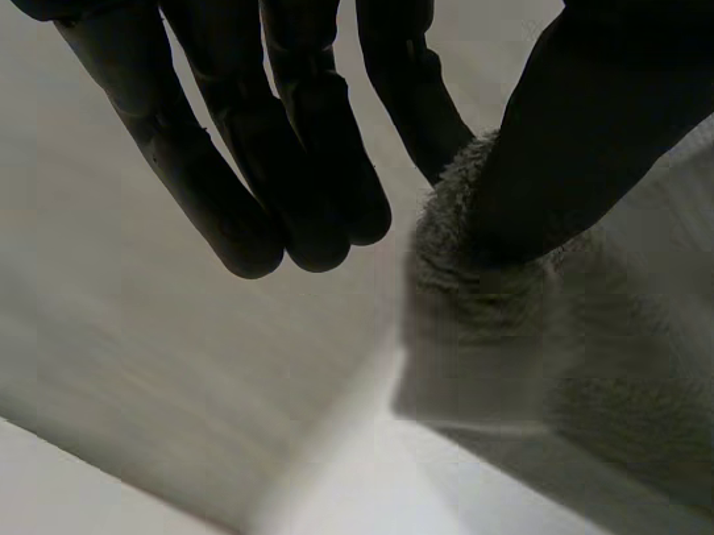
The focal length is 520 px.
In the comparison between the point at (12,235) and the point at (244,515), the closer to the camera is the point at (12,235).
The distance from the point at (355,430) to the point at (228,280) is 22.8 centimetres.
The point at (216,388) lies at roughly 58.2 centimetres from the camera.
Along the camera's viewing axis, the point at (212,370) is 57.7 centimetres out.
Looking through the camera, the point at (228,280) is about 56.6 centimetres away.
